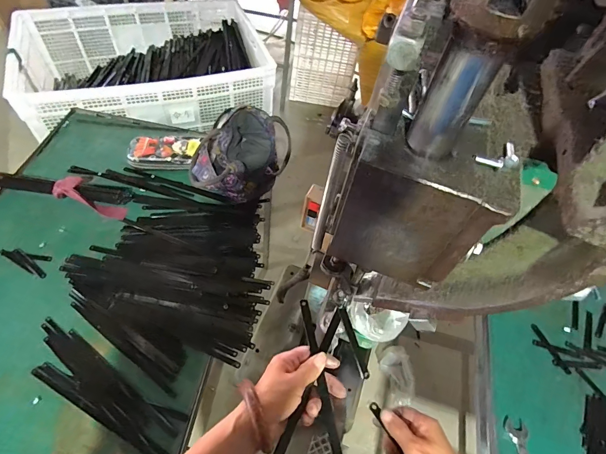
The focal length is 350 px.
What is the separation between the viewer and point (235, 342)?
712mm

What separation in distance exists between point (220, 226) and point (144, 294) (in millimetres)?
242

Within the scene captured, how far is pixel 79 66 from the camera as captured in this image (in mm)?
1894

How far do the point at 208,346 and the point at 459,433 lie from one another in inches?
47.34

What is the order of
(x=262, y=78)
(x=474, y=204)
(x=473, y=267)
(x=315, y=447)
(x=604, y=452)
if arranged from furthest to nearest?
(x=262, y=78)
(x=315, y=447)
(x=604, y=452)
(x=473, y=267)
(x=474, y=204)

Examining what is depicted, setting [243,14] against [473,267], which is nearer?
[473,267]

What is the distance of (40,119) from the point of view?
1.411 metres

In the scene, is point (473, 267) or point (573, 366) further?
point (573, 366)

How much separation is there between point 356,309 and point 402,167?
411 millimetres

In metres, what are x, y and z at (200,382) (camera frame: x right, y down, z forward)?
(-0.198, 0.301, 0.671)

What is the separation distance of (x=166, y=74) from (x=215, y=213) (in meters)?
1.203

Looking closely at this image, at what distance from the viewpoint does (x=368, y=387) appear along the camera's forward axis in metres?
1.443

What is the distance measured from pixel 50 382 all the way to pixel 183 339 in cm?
24.9

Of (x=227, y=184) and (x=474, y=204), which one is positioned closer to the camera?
(x=474, y=204)

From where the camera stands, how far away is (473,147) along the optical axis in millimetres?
236

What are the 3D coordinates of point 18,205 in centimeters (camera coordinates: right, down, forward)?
(-69.8, -5.4, 85.2)

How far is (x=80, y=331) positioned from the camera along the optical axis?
0.702 metres

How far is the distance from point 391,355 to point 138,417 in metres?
1.023

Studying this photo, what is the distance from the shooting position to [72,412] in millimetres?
630

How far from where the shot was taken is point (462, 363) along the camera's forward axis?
58.67 inches

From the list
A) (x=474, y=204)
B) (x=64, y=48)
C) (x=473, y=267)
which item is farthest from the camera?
(x=64, y=48)

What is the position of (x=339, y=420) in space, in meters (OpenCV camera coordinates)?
(0.126, 0.672, 1.205)

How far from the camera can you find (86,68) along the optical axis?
192.3 centimetres
